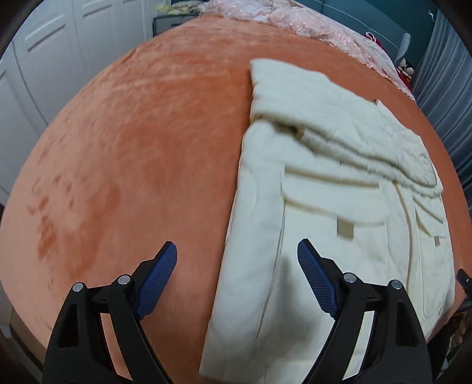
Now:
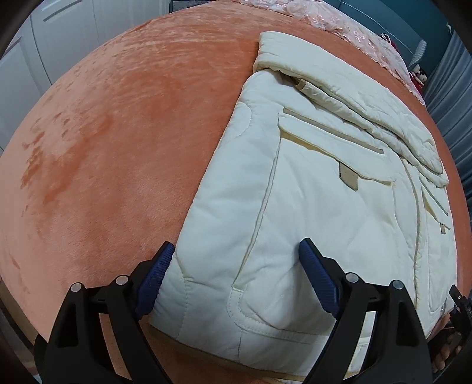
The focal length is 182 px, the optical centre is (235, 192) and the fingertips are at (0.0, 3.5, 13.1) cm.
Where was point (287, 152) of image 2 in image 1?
[291, 222]
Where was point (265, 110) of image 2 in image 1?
[268, 178]
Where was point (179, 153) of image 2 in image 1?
[192, 229]
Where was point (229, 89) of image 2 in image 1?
[229, 145]
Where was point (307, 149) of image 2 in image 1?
[309, 215]
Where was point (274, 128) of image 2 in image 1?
[278, 198]
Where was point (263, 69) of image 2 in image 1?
[261, 119]
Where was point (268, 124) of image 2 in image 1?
[273, 195]
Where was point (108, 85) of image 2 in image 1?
[104, 144]
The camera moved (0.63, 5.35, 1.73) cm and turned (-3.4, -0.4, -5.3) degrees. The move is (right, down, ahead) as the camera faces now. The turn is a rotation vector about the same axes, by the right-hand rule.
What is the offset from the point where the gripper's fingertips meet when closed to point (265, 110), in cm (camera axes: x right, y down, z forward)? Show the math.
In image 1: (268, 178)
Lens distortion: too large to triangulate
Depth ≈ 15.3 cm
Right of the camera ≈ 2.7 cm
Down from the camera ≈ -7.5 cm
From the fingertips = (right, down, depth) - fingertips = (2.7, -7.5, 15.3) - (0.0, 3.5, 13.1) = (2.7, -11.0, 2.2) cm
Between the fingers? no
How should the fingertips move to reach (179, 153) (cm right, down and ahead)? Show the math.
In image 1: (192, 229)
Lens distortion: small
With the camera's turn undone = (192, 229) rotated by (3.4, 0.4, 5.3) degrees = (191, 214)
Shift in y = 214 - 153 = 61 px
Pixels from centre = 214 - 192 = 22 px
Depth = (focal length × move down - pixels from centre × move ahead) / shift = (182 × 5.35 - 22 × 1.73) / 61 = (973.7 - 38.06) / 61 = 935.64 / 61 = 15.3 cm
Right of the camera ≈ -4.9 cm
Down from the camera ≈ -3.4 cm
From the fingertips = (right, down, depth) - fingertips = (-4.9, -3.4, 15.3) - (0.0, 3.5, 13.1) = (-4.9, -6.9, 2.2) cm
Between the fingers? no
